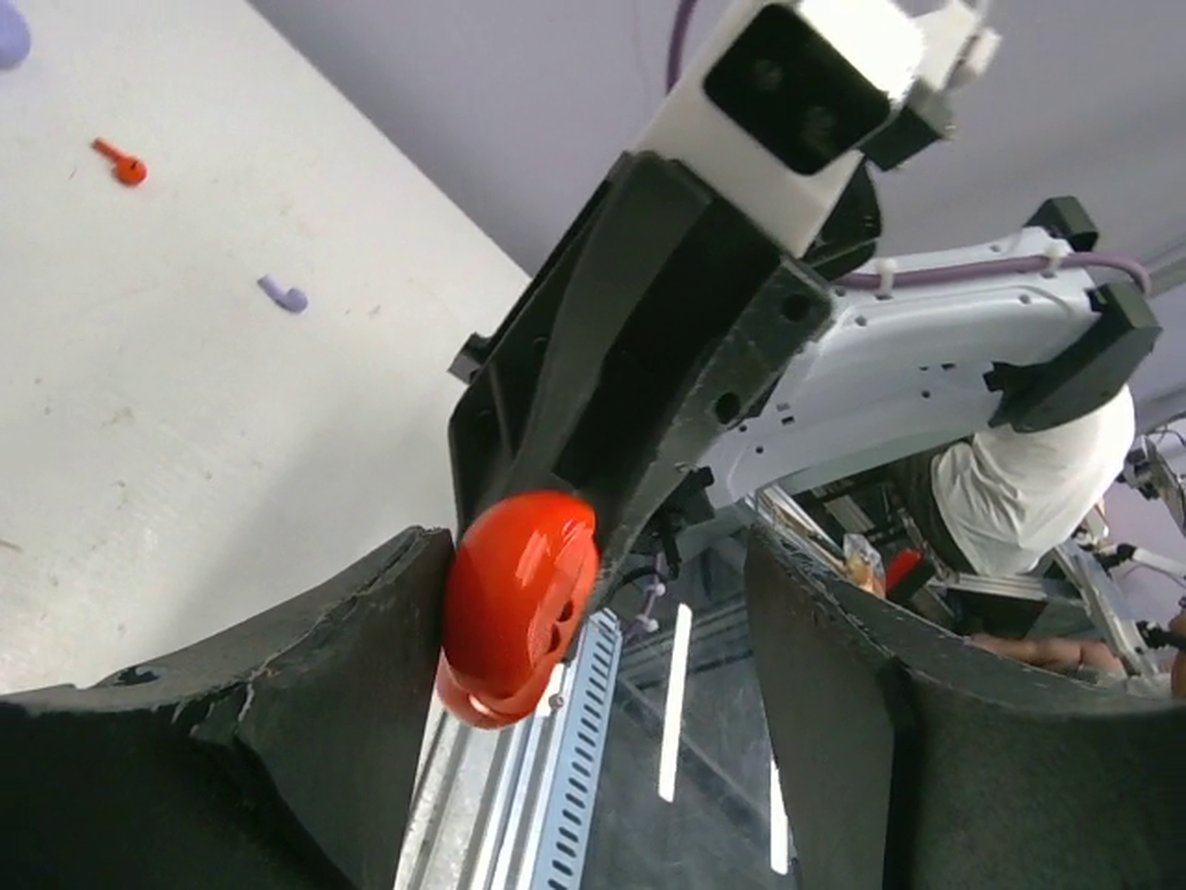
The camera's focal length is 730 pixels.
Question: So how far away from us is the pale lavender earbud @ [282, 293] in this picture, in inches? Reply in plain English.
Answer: From the viewpoint of this photo, the pale lavender earbud @ [282, 293] is 19.1 in away.

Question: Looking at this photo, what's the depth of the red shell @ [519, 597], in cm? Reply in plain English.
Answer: The red shell @ [519, 597] has a depth from the camera of 13.7 cm.

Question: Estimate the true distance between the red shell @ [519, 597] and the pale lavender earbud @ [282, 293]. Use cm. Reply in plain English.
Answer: The red shell @ [519, 597] and the pale lavender earbud @ [282, 293] sit about 42.1 cm from each other.

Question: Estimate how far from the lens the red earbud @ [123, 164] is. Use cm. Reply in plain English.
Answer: The distance between the lens and the red earbud @ [123, 164] is 43.5 cm.

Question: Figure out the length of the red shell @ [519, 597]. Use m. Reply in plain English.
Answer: Based on the photo, the length of the red shell @ [519, 597] is estimated at 0.050 m.

